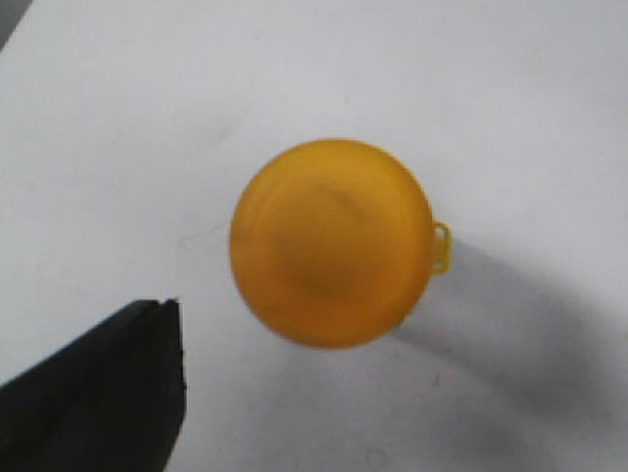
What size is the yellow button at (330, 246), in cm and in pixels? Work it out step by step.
Actual size ≈ 3.8 cm
Endpoints: (260, 317), (407, 170)
Apparent size = √((407 - 260)² + (317 - 170)²) = 208 px
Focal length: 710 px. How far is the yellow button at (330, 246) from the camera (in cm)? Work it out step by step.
Distance from the camera = focal length · actual size / apparent size = 710 · 3.8 / 208 = 13.0 cm
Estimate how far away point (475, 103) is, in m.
0.212
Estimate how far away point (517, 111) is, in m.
0.212
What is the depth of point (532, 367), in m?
0.200
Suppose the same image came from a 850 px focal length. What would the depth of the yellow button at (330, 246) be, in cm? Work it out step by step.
Distance from the camera = focal length · actual size / apparent size = 850 · 3.8 / 208 = 15.5 cm
